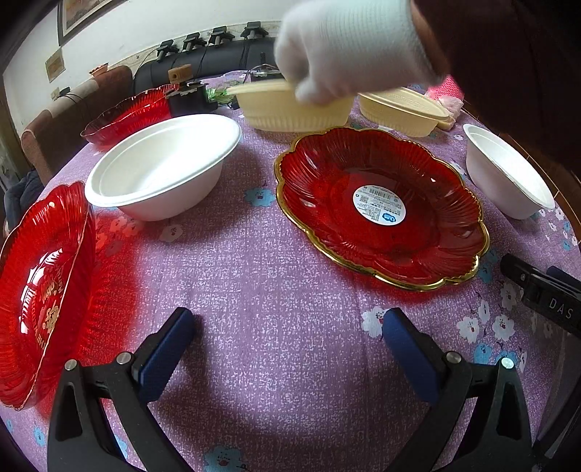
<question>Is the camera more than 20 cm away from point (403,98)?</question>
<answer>Yes</answer>
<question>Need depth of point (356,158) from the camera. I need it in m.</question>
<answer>0.186 m</answer>
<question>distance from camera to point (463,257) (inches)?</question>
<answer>4.4 in</answer>
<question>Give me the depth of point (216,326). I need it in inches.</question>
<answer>4.3 in</answer>
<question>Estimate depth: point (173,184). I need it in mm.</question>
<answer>106 mm</answer>
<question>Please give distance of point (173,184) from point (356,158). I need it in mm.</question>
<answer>153 mm</answer>
